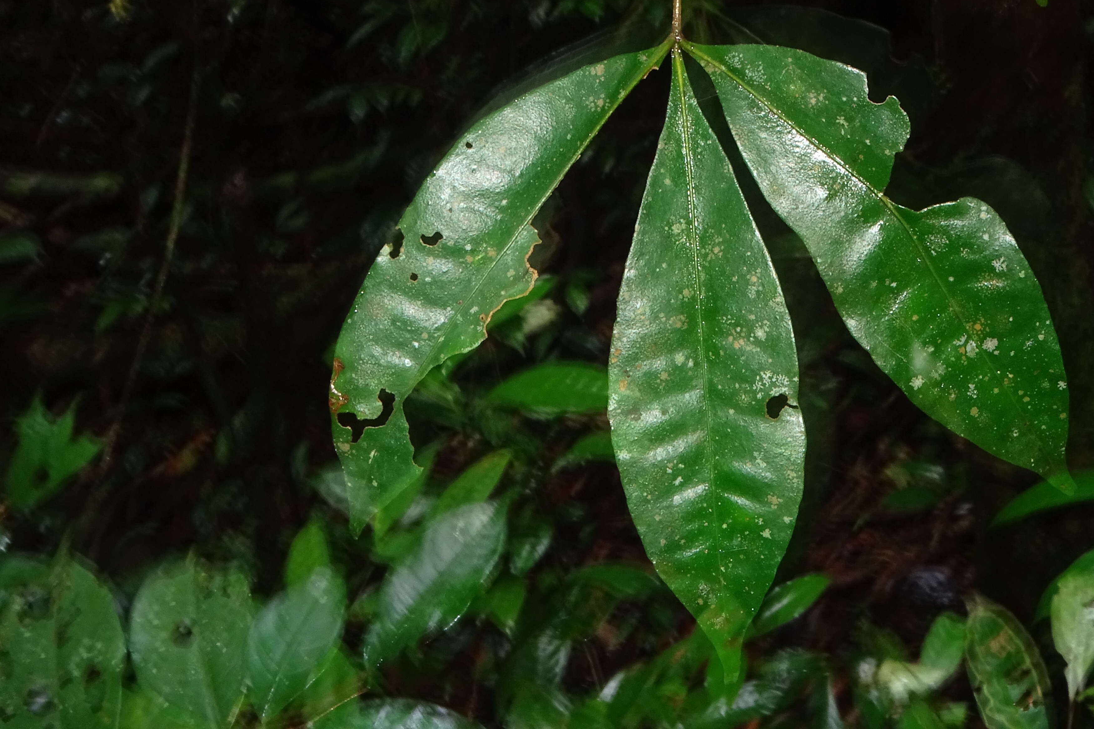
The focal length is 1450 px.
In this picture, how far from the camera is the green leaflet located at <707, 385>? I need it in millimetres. Approximately 321mm.
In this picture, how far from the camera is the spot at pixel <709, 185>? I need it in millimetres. Approximately 331mm.
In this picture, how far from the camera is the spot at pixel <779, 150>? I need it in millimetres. Approximately 334mm.
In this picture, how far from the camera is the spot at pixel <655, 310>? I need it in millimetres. Approximately 322mm.
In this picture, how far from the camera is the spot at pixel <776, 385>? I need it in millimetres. Approximately 321mm.
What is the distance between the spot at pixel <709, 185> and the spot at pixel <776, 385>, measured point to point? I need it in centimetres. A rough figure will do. 5cm
